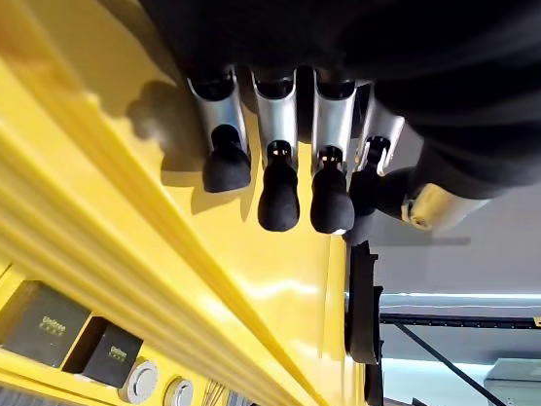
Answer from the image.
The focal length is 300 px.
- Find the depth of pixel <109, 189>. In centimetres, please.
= 10.0
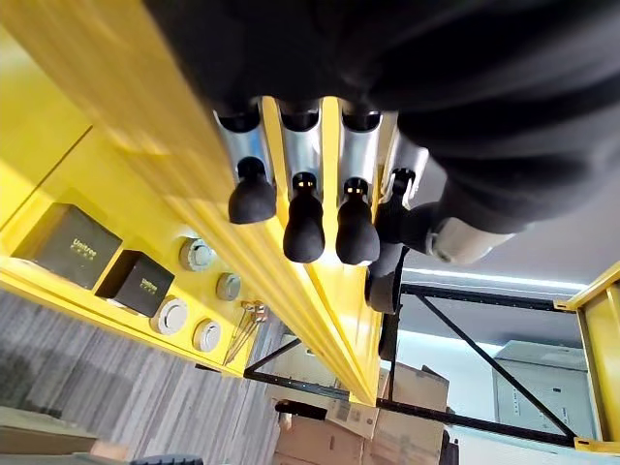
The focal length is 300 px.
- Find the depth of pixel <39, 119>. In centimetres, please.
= 42.2
